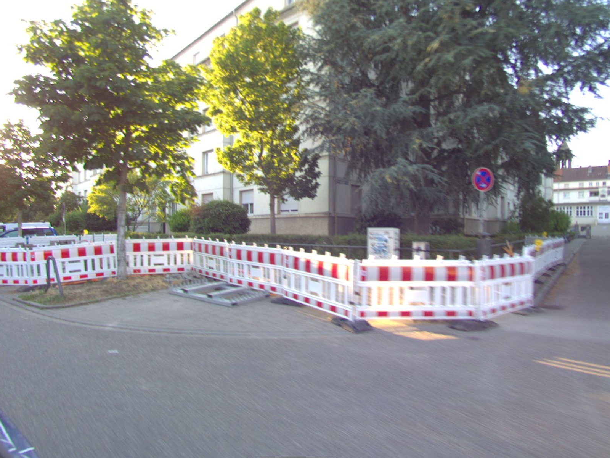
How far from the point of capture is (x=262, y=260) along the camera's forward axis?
28.0ft

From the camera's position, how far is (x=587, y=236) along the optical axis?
67849mm

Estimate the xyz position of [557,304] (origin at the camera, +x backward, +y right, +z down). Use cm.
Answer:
(-855, 559, 162)

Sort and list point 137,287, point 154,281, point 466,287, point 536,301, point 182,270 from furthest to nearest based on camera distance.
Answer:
1. point 182,270
2. point 154,281
3. point 137,287
4. point 536,301
5. point 466,287

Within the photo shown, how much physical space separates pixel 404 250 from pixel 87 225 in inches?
1223

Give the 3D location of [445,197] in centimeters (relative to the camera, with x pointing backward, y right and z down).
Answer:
(-1472, 538, -116)

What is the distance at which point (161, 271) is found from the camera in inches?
429

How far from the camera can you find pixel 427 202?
14790 mm

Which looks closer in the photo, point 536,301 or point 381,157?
point 536,301

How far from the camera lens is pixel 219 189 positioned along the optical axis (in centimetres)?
2577

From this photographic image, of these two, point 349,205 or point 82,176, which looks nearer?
point 349,205

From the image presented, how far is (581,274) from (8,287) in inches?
739

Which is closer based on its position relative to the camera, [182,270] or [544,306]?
[544,306]

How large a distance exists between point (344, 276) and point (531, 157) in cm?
986

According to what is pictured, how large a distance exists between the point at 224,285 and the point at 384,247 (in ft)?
13.7

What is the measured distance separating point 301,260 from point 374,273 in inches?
65.9

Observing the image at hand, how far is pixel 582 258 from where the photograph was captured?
22.1 m

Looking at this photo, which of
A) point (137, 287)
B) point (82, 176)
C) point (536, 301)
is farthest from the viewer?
point (82, 176)

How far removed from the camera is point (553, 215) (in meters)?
29.5

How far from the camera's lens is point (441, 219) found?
19.4 m

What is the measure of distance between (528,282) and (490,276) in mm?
1622

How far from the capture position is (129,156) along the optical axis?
363 inches

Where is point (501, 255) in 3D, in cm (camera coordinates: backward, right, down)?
(-682, 347, 46)
